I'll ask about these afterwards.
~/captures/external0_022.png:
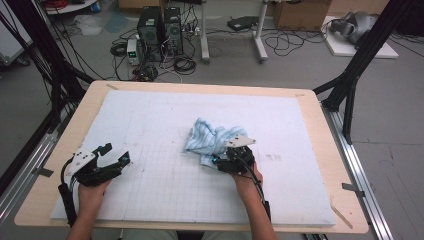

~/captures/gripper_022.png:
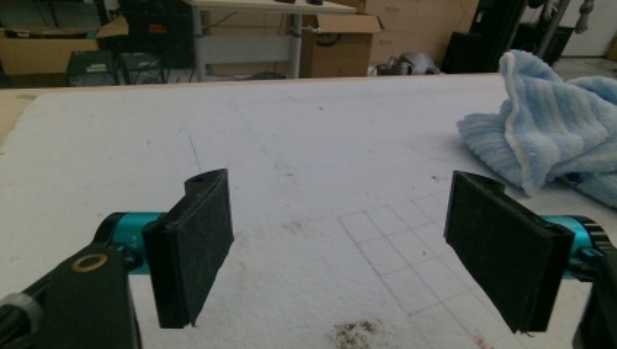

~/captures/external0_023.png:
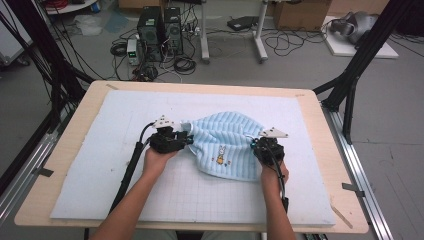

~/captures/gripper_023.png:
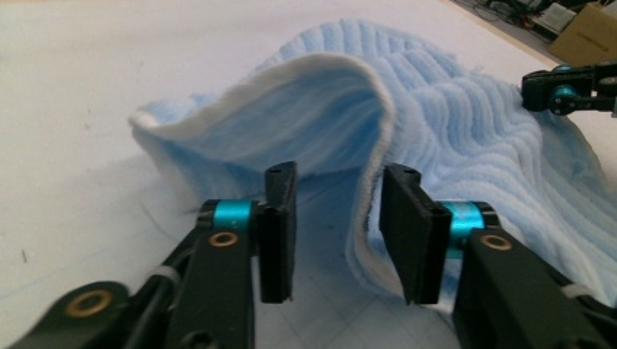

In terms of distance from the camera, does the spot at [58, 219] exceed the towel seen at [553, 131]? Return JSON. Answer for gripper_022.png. {"value": false}
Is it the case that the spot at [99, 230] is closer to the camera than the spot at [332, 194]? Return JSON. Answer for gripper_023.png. {"value": true}
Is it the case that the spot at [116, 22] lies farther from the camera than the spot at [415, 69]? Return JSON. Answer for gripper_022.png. {"value": false}
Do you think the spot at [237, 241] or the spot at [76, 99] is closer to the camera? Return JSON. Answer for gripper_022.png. {"value": "spot at [237, 241]"}
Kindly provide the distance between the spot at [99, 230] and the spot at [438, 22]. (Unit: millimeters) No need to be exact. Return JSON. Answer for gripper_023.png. {"value_mm": 424}
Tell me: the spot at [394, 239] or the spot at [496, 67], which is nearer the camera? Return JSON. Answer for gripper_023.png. {"value": "spot at [394, 239]"}
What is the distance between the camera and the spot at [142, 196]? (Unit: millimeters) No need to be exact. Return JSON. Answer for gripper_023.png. {"value_mm": 144}
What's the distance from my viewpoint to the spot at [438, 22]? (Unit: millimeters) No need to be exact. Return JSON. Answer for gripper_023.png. {"value_mm": 396}
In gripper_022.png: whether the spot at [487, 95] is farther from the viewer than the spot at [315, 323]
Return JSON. {"value": true}
